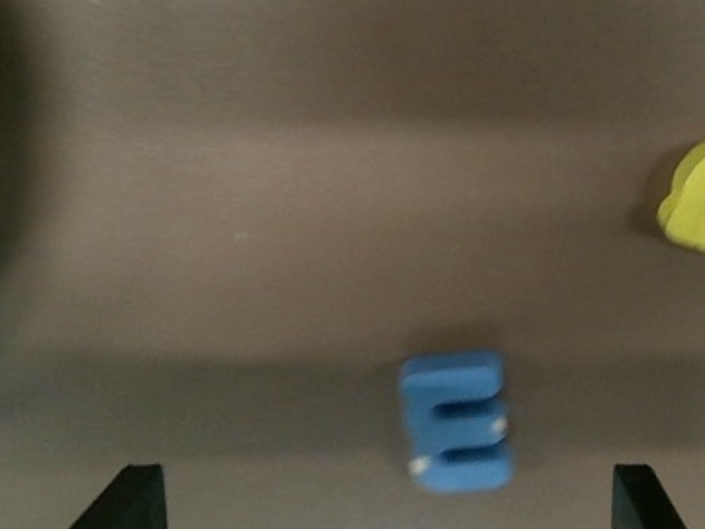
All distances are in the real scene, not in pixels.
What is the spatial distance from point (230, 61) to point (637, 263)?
0.331 ft

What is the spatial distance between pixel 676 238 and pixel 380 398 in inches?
3.18

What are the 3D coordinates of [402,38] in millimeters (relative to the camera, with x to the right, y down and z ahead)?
(10, -46, 152)

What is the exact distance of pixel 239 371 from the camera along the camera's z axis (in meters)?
0.19

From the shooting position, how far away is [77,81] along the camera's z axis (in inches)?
6.36

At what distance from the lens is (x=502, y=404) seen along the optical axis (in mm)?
187

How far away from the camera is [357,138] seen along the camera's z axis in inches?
6.40

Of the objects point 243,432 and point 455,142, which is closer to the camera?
point 455,142

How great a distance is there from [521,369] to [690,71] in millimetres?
80

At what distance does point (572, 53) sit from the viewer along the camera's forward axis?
0.15 meters

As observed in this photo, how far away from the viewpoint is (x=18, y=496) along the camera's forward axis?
0.701 feet

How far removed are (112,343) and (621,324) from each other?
0.12 m

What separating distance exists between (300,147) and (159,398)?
0.246 ft

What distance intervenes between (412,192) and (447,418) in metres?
0.06

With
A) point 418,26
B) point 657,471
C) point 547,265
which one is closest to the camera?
point 418,26

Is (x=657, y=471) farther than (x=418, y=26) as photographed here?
Yes

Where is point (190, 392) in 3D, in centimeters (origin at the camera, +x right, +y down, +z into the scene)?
(-3.9, 3.1, 19.5)

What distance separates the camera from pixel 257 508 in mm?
210

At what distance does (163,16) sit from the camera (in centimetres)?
15.4

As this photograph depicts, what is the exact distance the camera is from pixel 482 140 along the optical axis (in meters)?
0.16

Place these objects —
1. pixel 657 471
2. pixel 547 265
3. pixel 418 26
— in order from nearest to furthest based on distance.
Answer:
pixel 418 26 → pixel 547 265 → pixel 657 471

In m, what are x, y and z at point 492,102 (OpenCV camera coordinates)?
(0.030, -0.034, 0.156)
